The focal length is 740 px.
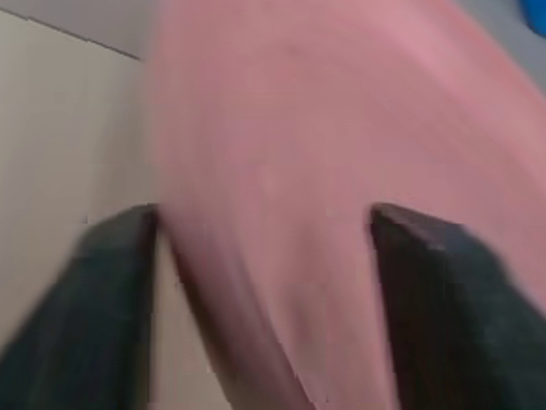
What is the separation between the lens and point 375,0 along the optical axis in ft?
0.76

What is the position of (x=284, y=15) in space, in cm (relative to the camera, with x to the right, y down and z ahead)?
(0.3, -5.1, 19.8)

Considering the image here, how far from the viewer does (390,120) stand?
22.0 cm

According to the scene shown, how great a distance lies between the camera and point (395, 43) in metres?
0.24

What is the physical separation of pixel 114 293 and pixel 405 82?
6.90 inches

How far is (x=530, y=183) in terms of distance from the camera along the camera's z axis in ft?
0.82

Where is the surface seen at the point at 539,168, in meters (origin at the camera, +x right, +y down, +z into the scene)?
(0.088, -0.012, 0.253)

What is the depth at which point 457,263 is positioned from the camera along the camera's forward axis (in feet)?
0.28

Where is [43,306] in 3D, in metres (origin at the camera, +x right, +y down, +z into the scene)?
(-0.024, 0.011, 0.075)

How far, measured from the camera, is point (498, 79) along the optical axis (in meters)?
0.25

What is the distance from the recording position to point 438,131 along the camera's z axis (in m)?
0.24

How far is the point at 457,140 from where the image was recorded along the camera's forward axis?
0.24m

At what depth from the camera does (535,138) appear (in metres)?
0.25

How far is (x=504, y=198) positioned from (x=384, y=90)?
5.4 centimetres
